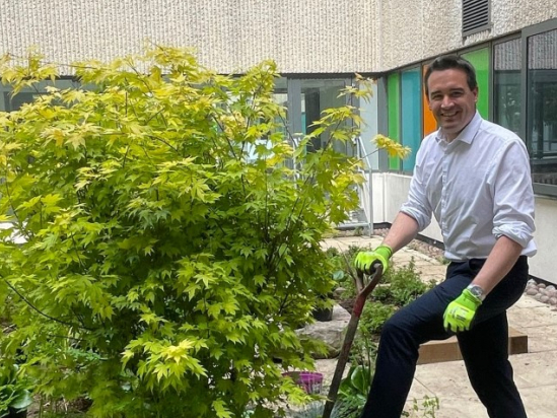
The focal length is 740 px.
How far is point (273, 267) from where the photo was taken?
9.27 feet

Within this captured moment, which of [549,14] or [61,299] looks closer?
[61,299]

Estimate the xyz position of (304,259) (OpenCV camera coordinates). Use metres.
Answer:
(0.10, 0.20, 2.90)

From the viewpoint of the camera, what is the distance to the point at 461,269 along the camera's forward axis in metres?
2.97

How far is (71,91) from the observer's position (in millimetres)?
3215

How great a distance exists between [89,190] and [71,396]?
0.77m

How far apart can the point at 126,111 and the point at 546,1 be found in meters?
5.82

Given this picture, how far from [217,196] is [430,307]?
0.93 meters

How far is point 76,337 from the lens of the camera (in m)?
2.84

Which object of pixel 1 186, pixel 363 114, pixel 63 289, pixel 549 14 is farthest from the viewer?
pixel 363 114

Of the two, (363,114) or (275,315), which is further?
(363,114)

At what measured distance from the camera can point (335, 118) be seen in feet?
9.43

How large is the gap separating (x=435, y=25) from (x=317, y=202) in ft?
27.1

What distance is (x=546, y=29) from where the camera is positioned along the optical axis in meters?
7.45

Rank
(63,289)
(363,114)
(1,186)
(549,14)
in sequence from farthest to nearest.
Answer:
(363,114), (549,14), (1,186), (63,289)

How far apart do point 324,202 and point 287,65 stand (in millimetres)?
9886

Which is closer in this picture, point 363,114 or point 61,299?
point 61,299

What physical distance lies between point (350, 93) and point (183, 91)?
0.69 m

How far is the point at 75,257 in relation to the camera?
2.56 meters

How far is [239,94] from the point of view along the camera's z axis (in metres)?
3.02

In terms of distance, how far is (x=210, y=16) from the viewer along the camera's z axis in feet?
39.7

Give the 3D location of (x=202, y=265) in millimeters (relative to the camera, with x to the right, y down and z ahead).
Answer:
(-259, 193, 2532)

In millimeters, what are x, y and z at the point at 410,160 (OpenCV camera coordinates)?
(2154, -786, 12036)
